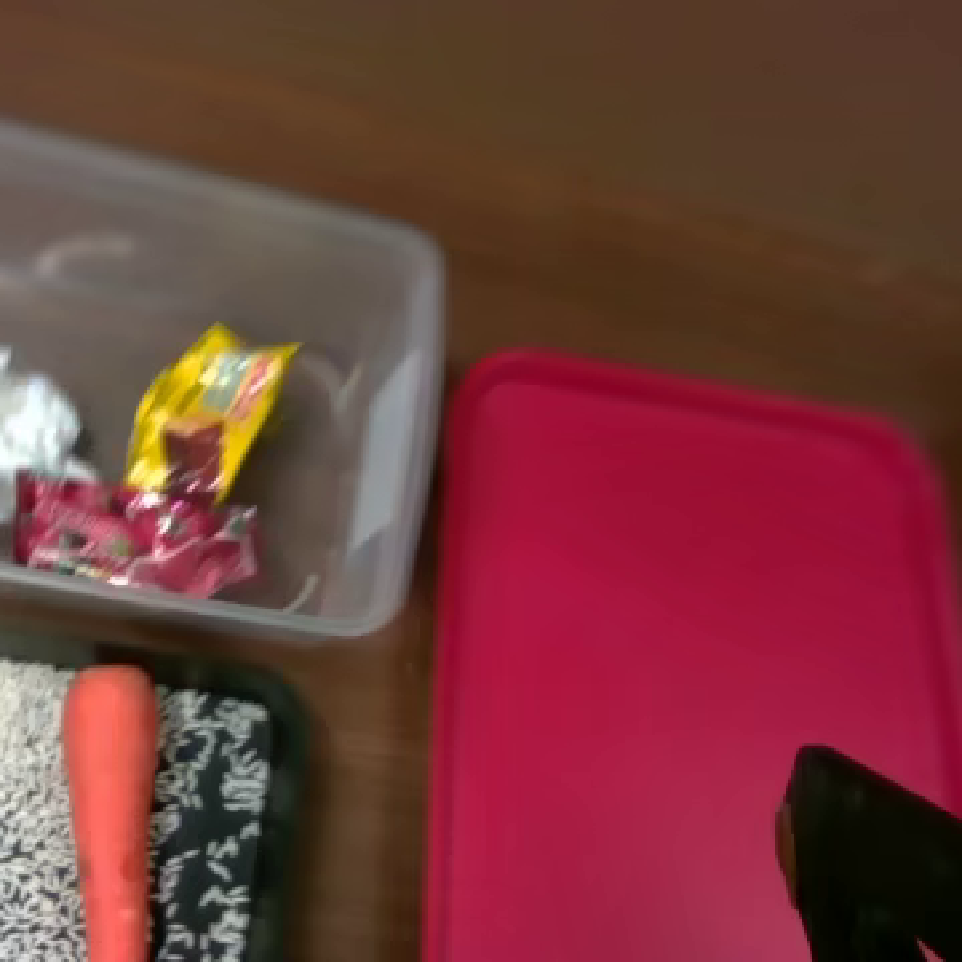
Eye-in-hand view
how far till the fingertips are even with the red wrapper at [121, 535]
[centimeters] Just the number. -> 26.1
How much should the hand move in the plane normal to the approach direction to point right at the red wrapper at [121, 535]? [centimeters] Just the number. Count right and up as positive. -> -10.9, -11.6
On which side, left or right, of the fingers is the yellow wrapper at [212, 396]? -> left
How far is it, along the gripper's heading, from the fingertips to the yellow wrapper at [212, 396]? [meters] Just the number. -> 0.310
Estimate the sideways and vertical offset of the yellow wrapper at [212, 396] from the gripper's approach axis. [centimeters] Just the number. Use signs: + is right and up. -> -7.3, -7.0
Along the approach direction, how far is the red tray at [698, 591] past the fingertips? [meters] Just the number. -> 0.320
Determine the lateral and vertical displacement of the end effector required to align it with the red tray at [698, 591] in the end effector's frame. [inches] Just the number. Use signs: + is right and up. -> 6.9, -7.2
